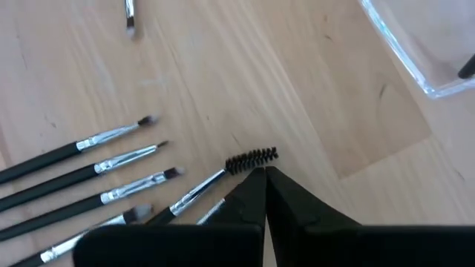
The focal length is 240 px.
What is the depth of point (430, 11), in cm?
9.7
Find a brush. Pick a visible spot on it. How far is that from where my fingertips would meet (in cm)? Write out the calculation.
Where the fingertips would meet: pixel (261, 175), depth ≈ 10.9 cm
Brush: pixel (245, 162), depth ≈ 9.6 cm
Ahead = object depth - fingertip depth = 9.6 - 10.9 = -1.3 cm
Right of the fingertips ≈ -0.8 cm
Down from the fingertips ≈ -0.8 cm
Straight-line distance = √(ahead² + right² + down²) = √((-1.3)² + (-0.8)² + (-0.8)²) = 1.7 cm
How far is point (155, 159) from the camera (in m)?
0.098
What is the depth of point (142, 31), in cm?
10.2
